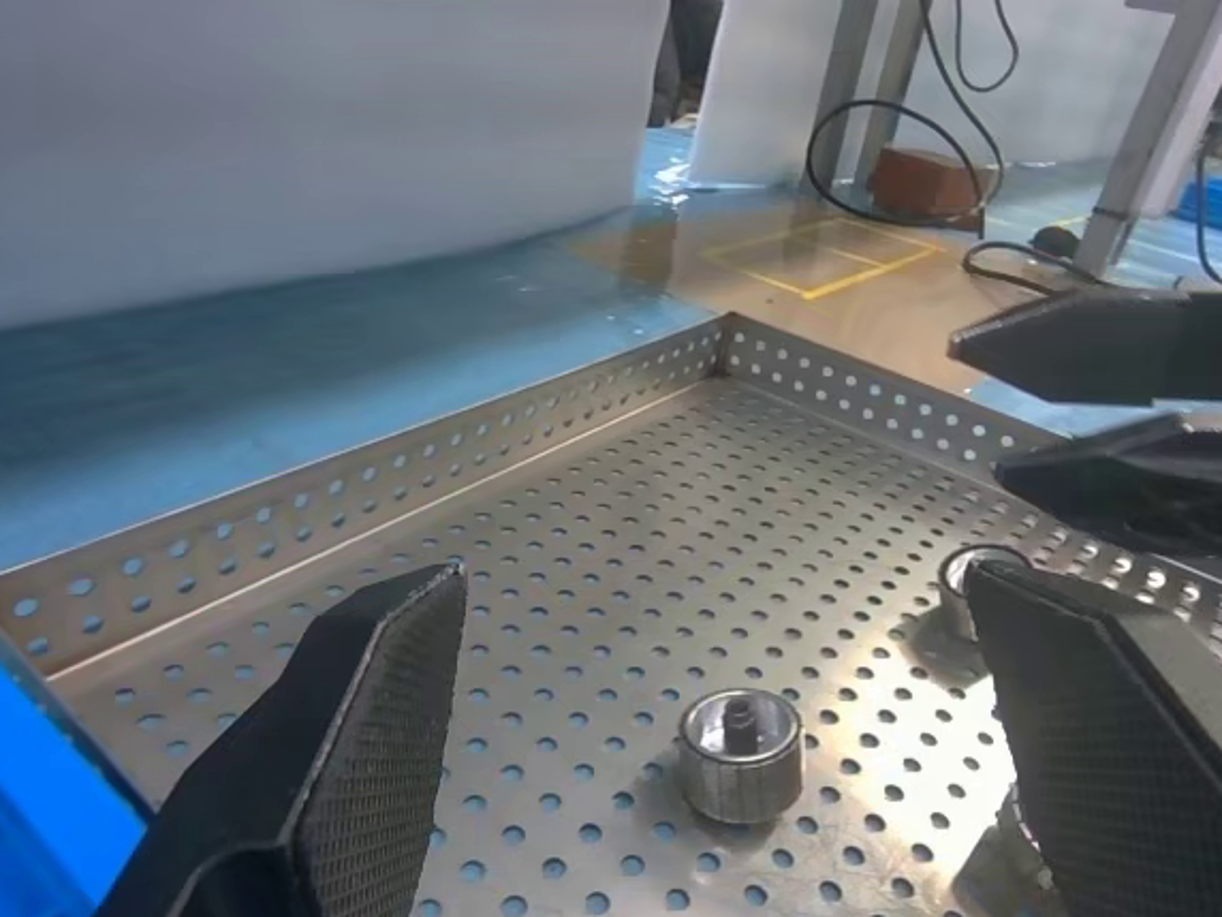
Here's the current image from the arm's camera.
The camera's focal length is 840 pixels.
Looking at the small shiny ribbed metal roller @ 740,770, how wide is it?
1.3 inches
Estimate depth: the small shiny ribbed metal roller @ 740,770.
9.0 inches
